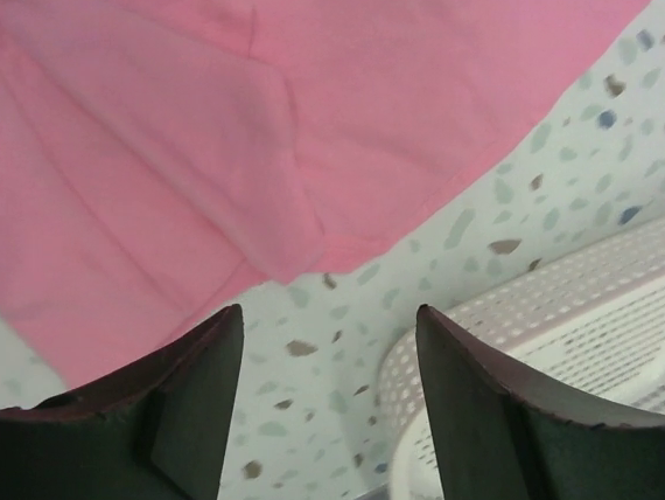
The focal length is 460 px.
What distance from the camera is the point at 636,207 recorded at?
368mm

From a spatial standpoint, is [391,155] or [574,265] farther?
[574,265]

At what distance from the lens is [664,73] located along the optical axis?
0.32 metres

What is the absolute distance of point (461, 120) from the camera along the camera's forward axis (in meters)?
0.29

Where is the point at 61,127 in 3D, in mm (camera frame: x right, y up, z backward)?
(-133, 60, -225)

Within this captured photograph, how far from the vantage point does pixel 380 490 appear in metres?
0.41

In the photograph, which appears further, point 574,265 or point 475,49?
point 574,265

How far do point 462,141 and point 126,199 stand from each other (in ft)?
0.67

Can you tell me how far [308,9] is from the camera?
0.784 ft

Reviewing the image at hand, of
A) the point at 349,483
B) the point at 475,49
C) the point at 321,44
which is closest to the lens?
the point at 321,44

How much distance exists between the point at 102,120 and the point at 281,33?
0.333 ft

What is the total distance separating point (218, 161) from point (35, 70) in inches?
3.65

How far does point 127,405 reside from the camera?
2.76 inches

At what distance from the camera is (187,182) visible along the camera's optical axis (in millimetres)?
254

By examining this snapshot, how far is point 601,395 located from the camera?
449 millimetres

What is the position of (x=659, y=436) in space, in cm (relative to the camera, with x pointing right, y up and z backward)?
(3.1, -1.8, -4.2)

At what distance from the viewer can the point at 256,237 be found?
10.98 inches

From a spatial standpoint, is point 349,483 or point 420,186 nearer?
point 420,186

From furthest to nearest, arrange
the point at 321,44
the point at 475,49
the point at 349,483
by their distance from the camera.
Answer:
the point at 349,483 → the point at 475,49 → the point at 321,44

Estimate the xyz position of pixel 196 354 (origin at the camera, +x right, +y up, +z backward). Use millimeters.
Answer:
(-30, -23, -100)

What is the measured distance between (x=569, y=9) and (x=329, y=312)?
0.24 meters

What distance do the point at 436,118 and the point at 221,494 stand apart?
319 mm

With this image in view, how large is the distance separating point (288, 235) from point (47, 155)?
13.4cm
